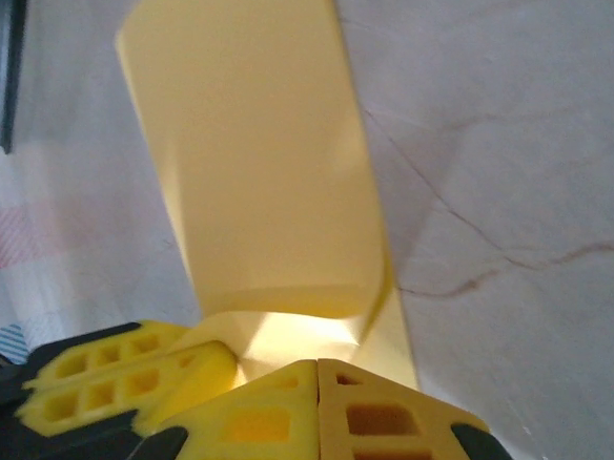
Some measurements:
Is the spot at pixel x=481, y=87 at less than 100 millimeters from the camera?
Yes.
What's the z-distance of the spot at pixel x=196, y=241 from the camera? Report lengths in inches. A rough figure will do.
Approx. 6 inches.
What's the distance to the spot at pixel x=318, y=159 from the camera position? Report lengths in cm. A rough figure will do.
Approx. 10 centimeters.
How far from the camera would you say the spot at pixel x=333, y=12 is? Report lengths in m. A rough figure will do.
Approx. 0.09 meters.
